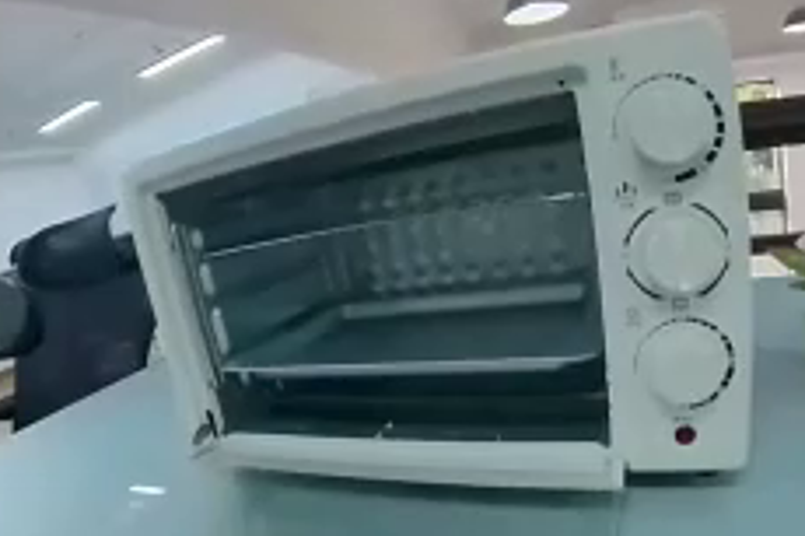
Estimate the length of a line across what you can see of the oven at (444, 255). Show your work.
Actual span ~ 25.5 cm
Edges: (413, 78), (485, 489)
Apparent span = sqrt((485 - 413)**2 + (489 - 78)**2) = 417 px
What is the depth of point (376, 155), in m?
0.355
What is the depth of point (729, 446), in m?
0.269
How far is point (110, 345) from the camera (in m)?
1.169
